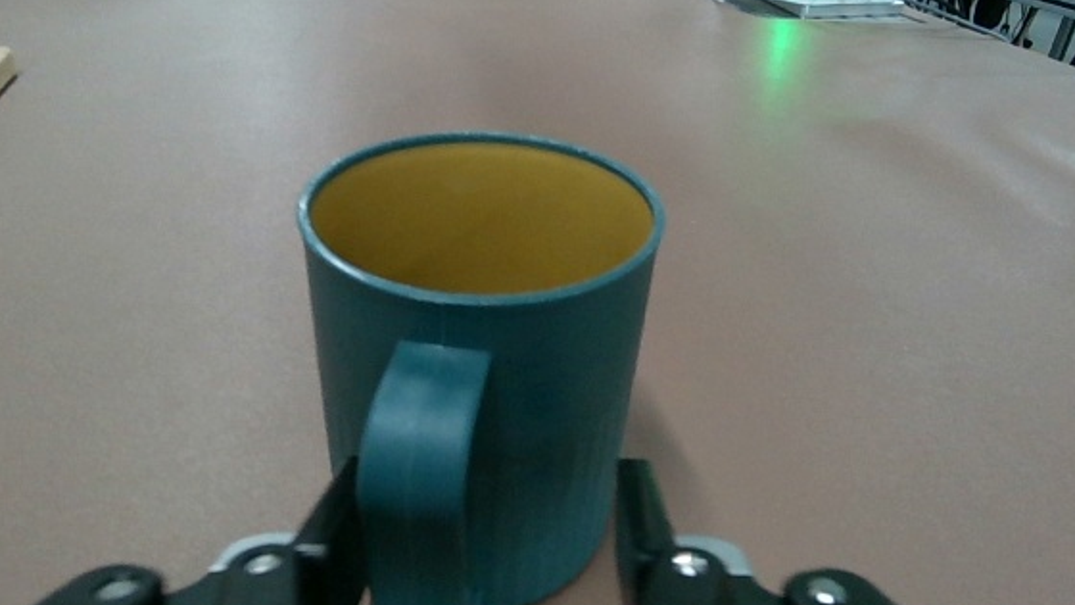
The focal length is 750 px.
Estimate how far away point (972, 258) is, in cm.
34.9
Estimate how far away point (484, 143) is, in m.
0.196
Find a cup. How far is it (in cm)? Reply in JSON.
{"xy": [480, 262], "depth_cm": 20.4}
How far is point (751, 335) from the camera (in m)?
0.283
